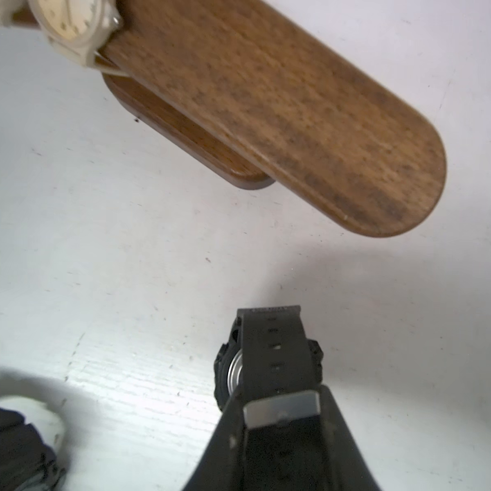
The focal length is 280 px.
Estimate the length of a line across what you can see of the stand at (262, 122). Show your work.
Actual size ≈ 8.6 cm
Edge pixels: (224, 177), (320, 41)
Size in the image = √((320 - 224)² + (177 - 41)²) = 166 px
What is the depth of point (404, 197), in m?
0.110
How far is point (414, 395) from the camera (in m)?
0.181
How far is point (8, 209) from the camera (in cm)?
16.9
